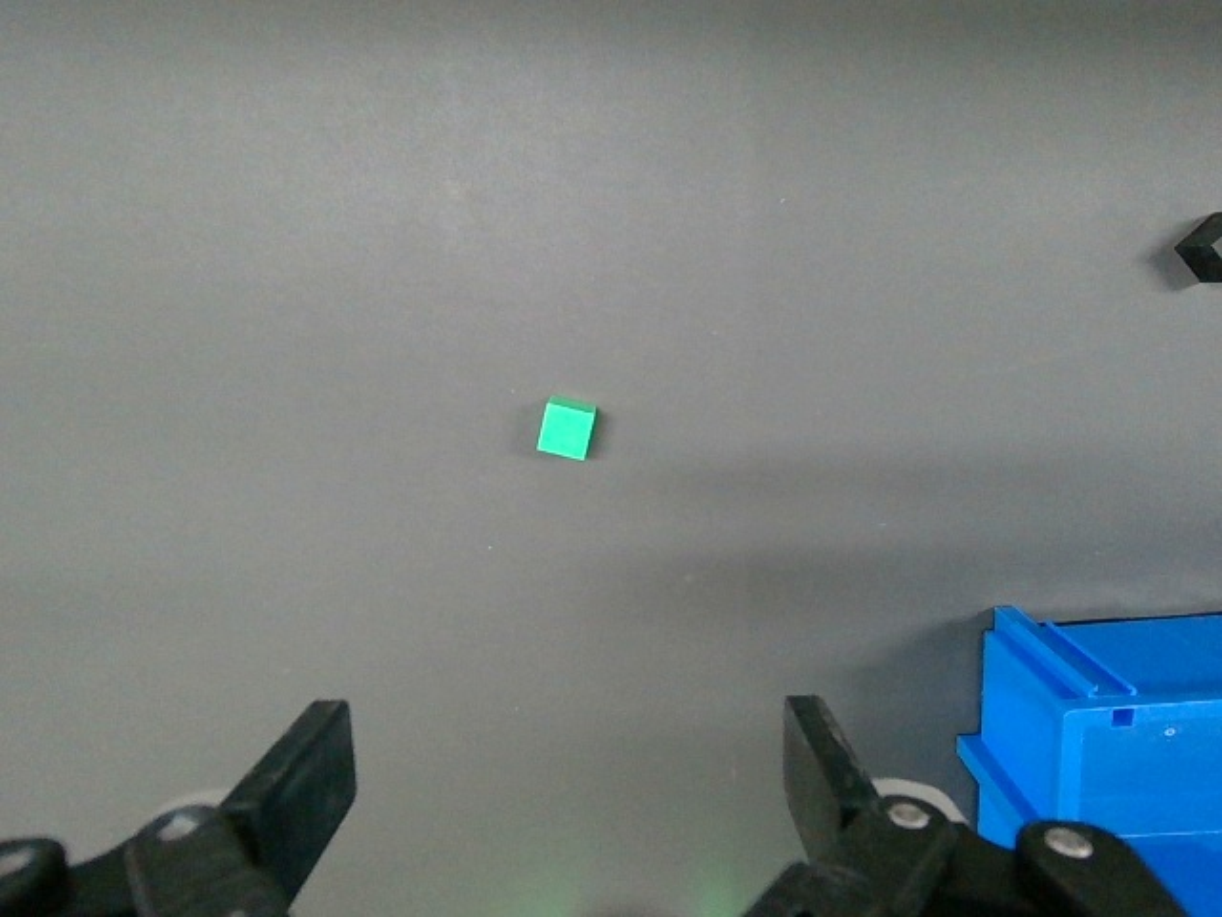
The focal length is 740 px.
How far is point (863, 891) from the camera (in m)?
0.084
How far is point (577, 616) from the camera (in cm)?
60.1
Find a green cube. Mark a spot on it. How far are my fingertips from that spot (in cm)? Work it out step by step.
Where the fingertips would meet: at (570, 746), depth ≈ 16.4 cm
Green cube: at (566, 430), depth ≈ 53.7 cm
Forward = object depth - fingertip depth = 53.7 - 16.4 = 37.3 cm
Right of the fingertips ≈ -2.6 cm
Down from the fingertips ≈ -8.8 cm
Straight-line distance = sqrt(forward^2 + right^2 + down^2) = sqrt(37.3^2 + (-2.6)^2 + (-8.8)^2) = 38.4 cm
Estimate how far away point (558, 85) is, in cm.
50.9
